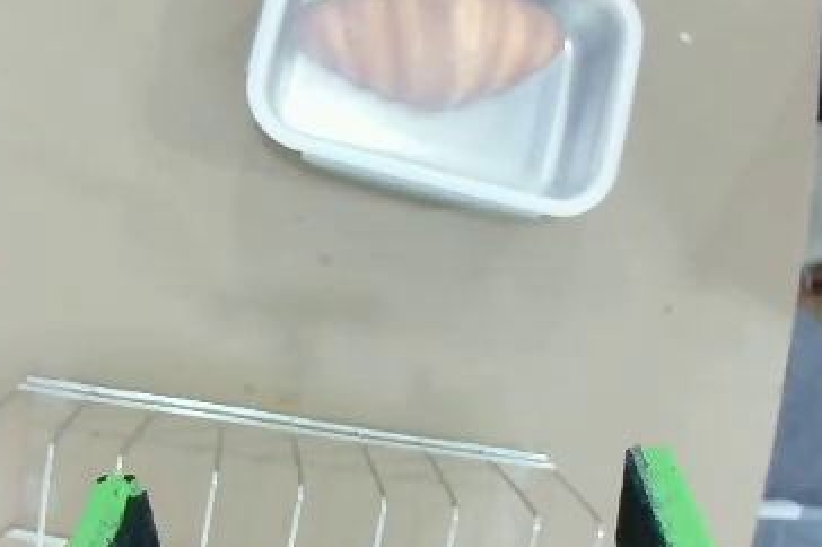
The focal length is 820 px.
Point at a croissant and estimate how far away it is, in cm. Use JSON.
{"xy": [430, 41], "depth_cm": 40.8}
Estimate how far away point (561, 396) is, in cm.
47.7
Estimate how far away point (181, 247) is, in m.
0.440
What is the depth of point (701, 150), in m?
0.491
